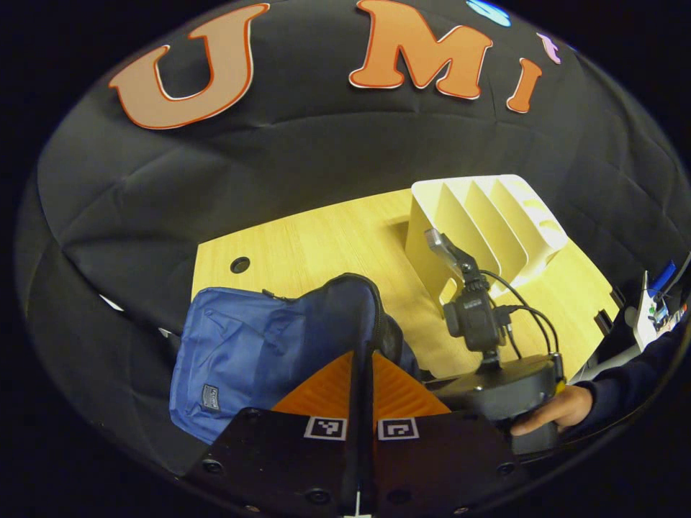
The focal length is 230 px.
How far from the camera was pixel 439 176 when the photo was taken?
678mm

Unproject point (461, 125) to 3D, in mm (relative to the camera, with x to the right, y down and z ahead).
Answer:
(315, -424, 474)

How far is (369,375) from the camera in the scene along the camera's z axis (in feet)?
0.36

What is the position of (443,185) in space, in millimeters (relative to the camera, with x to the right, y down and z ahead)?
(206, -181, 437)

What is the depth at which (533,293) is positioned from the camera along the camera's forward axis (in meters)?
0.43

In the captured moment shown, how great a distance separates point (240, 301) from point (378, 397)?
344 millimetres

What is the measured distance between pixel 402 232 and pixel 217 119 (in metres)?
0.55

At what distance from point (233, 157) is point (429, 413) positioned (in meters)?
0.56

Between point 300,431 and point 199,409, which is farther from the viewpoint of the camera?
point 199,409

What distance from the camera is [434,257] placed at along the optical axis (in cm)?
41.3

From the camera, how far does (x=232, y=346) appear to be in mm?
312

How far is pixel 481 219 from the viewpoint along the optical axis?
1.466ft

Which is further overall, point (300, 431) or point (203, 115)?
point (203, 115)

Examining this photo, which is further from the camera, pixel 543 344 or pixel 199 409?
pixel 543 344

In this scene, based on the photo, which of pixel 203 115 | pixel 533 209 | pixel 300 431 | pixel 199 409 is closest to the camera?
pixel 300 431

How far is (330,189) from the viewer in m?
0.61

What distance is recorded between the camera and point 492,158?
0.63m

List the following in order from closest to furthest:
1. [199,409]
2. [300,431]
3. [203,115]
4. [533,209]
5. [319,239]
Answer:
[300,431] < [199,409] < [203,115] < [533,209] < [319,239]

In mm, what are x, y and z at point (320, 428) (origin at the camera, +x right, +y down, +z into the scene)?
(-10, 67, 60)

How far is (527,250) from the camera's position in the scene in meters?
0.40

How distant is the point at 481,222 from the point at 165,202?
754mm

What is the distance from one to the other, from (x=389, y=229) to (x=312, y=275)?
0.25 meters

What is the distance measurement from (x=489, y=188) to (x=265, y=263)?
1.976 feet
